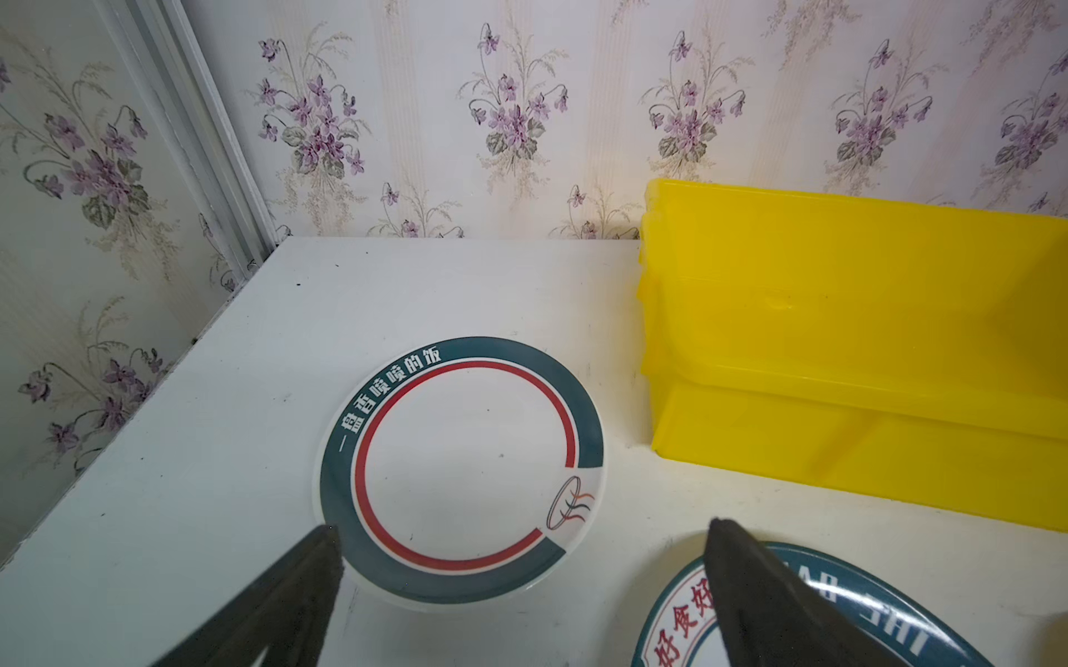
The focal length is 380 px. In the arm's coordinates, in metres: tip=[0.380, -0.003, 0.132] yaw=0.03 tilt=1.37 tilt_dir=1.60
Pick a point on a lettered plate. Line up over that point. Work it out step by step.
Lettered plate: pixel (461, 471)
Going straight down, the gripper lands: below the image
Offset right in the image ≈ -0.041 m
Offset up in the image ≈ 0.095 m
Image right, in the arm's axes = (cos(yaw), sin(yaw)) = (cos(0.03), sin(0.03)) = (1.000, 0.030)
Image up, in the arm's axes = (-sin(yaw), cos(yaw)) = (-0.030, 1.000)
Move = offset right × image right + offset up × image up = -0.041 × (1.000, 0.030) + 0.095 × (-0.030, 1.000) = (-0.044, 0.094) m
Goal = tip + move = (0.380, -0.003) + (-0.044, 0.094) = (0.336, 0.091) m
Distance to move = √((-0.044)² + 0.094²) = 0.104 m
Lined up already (within 0.02 m)? 0.104 ≥ 0.02, so no
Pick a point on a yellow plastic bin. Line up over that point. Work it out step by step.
Yellow plastic bin: pixel (858, 329)
Going straight down, the gripper lands: below the image
Offset right in the image ≈ 0.315 m
Offset up in the image ≈ 0.230 m
Image right, in the arm's axes = (cos(yaw), sin(yaw)) = (cos(0.03), sin(0.03)) = (1.000, 0.030)
Image up, in the arm's axes = (-sin(yaw), cos(yaw)) = (-0.030, 1.000)
Move = offset right × image right + offset up × image up = 0.315 × (1.000, 0.030) + 0.230 × (-0.030, 1.000) = (0.308, 0.239) m
Goal = tip + move = (0.380, -0.003) + (0.308, 0.239) = (0.688, 0.236) m
Distance to move = √(0.308² + 0.239²) = 0.390 m
Lined up already (within 0.02 m)? 0.390 ≥ 0.02, so no
